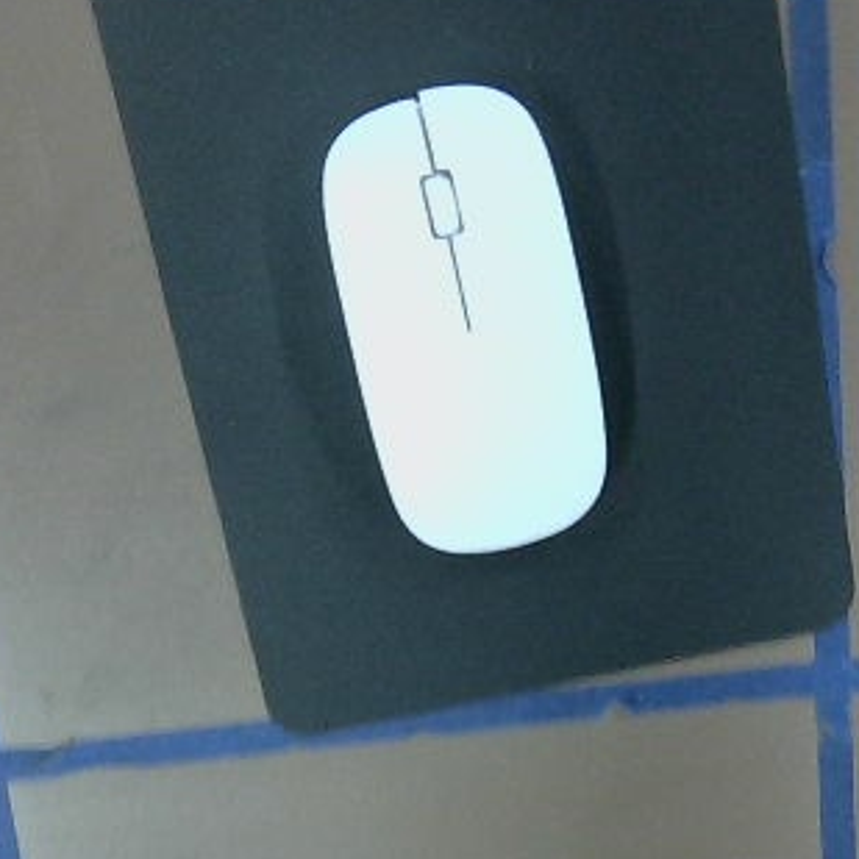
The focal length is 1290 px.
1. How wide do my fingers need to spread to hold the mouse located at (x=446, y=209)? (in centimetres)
5.8 centimetres
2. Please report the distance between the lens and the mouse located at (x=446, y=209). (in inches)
12.3 inches
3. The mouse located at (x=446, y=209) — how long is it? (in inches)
4.5 inches
